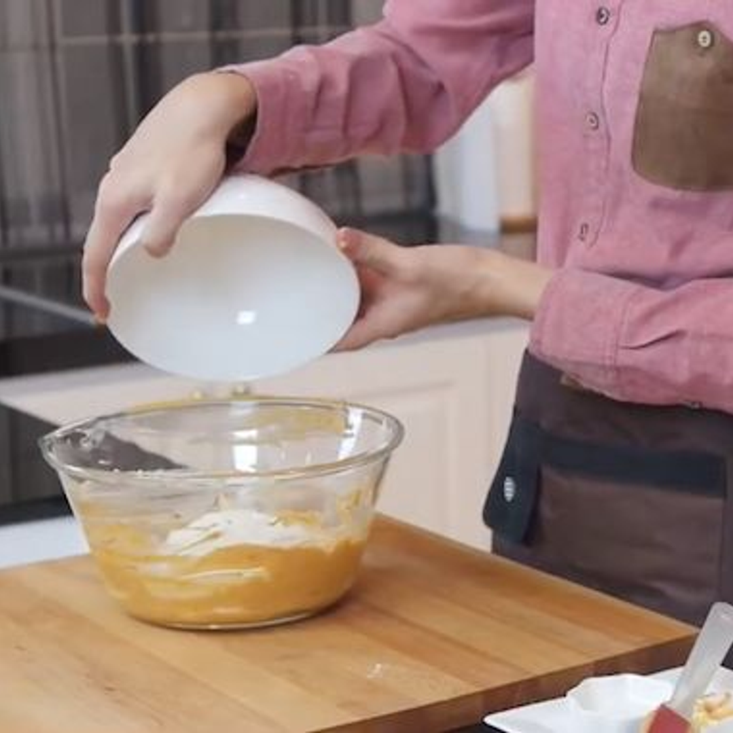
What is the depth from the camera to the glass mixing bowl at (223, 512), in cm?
187.1
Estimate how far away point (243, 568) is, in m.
1.862
